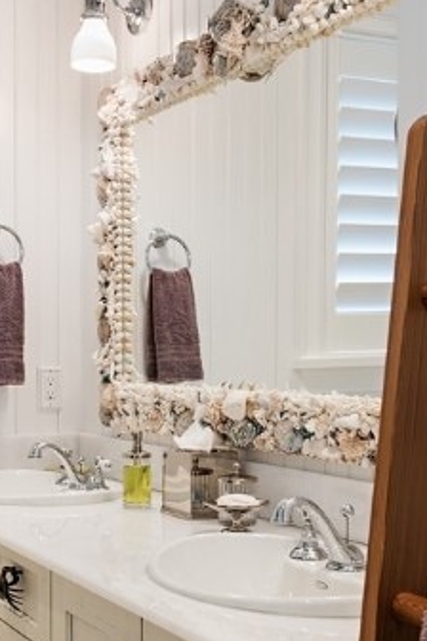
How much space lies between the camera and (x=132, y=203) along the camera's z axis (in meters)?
2.56

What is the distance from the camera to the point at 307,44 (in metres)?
1.94

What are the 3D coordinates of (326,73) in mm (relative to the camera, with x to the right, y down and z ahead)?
(208, -459, 1890)

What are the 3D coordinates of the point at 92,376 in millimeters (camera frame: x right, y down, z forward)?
(-349, 162, 2811)

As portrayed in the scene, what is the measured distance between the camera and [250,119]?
6.90 feet

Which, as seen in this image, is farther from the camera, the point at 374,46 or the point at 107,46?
the point at 107,46

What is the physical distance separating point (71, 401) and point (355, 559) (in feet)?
4.74

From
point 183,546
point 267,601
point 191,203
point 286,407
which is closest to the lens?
point 267,601

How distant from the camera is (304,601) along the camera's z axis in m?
1.31

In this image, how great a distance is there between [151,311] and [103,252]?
285 mm

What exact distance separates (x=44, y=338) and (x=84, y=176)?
492mm

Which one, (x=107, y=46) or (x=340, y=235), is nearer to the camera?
(x=340, y=235)

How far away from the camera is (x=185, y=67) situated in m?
2.30

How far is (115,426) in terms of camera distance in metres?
2.60

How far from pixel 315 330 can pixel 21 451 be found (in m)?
1.18

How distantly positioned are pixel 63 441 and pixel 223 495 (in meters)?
0.97

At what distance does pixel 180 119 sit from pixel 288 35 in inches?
18.4

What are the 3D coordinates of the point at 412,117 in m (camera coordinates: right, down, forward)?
(0.24, -0.24, 1.23)

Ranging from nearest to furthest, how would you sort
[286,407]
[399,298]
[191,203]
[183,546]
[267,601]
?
[399,298], [267,601], [183,546], [286,407], [191,203]

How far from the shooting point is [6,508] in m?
2.16

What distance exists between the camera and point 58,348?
2.82 m

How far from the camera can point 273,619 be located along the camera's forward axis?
130 centimetres

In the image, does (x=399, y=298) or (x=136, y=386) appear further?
(x=136, y=386)
